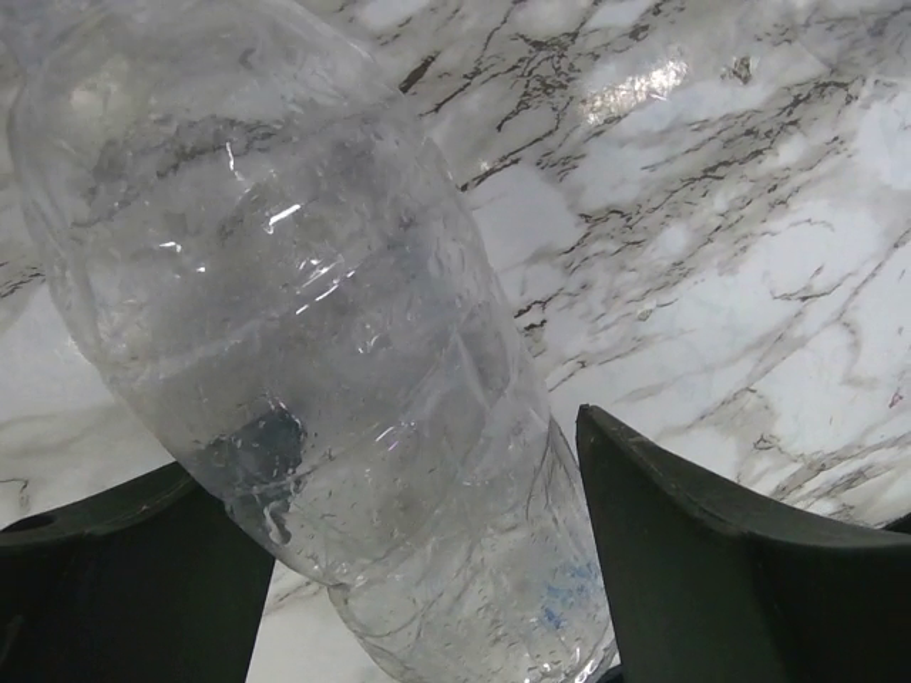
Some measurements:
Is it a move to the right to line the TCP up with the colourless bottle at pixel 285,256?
no
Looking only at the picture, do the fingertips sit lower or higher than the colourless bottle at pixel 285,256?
lower
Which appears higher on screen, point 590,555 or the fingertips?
the fingertips
